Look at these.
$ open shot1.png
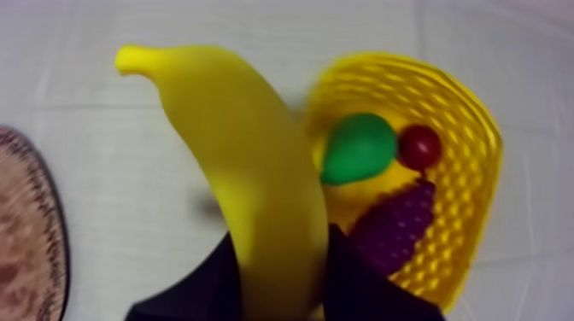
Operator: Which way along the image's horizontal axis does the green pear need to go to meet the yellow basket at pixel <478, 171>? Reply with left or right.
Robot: right
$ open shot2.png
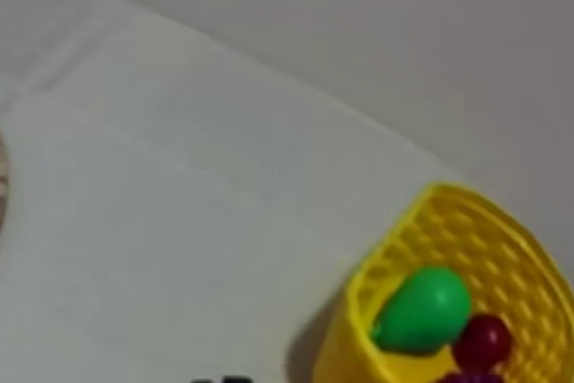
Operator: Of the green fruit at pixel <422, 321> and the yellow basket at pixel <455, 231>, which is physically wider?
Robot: the yellow basket
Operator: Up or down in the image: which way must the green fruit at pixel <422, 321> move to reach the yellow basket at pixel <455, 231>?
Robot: up
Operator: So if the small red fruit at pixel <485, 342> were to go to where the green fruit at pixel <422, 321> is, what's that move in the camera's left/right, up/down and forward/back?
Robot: left by 59 millimeters, up by 20 millimeters, back by 13 millimeters
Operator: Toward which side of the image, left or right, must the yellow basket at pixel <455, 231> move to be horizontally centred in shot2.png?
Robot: left
